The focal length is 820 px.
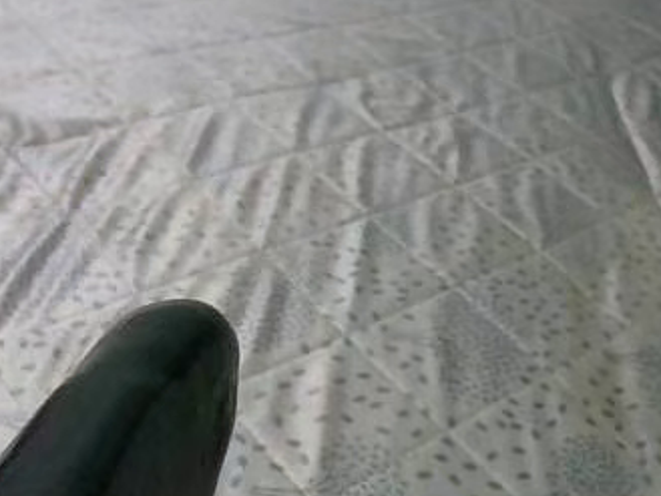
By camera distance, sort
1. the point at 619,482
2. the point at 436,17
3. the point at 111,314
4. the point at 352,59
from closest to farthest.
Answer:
the point at 619,482 → the point at 111,314 → the point at 352,59 → the point at 436,17

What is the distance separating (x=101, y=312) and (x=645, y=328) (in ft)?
1.295

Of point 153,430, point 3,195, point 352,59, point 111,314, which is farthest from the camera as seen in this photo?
point 352,59

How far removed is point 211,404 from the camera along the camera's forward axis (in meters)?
0.094

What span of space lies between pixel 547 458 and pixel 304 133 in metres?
0.380

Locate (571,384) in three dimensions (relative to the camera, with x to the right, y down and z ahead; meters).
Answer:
(0.168, 0.096, 0.554)

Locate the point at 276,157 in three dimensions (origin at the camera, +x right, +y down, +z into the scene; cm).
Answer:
(-4.4, -7.6, 72.1)

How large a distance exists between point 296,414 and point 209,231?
0.183 meters

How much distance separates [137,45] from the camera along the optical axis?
0.840 meters

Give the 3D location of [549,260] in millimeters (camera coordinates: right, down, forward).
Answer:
(179, 10, 656)

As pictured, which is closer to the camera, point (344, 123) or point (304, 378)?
point (304, 378)

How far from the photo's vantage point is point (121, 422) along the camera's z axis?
0.243 ft

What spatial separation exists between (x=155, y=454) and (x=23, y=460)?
0.038 ft

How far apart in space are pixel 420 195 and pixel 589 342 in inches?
7.74

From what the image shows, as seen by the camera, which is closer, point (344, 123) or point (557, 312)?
point (557, 312)

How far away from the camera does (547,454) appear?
0.502 metres

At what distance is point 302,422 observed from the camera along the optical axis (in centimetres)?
50.5

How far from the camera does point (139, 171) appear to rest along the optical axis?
2.249 feet

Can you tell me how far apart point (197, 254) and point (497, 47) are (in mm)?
488

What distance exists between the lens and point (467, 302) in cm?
60.5

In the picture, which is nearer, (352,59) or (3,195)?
(3,195)

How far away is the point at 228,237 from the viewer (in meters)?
0.632

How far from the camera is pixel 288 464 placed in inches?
18.91
